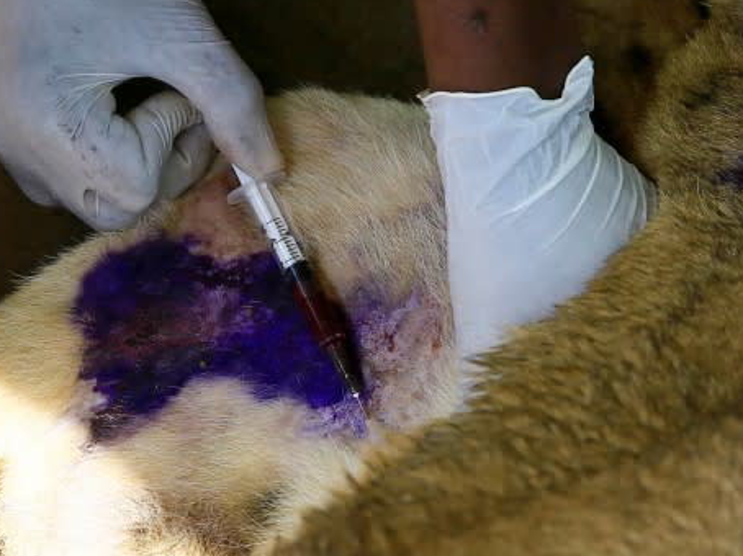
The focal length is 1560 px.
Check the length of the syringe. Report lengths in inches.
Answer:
4.1
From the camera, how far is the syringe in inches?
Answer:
23.2
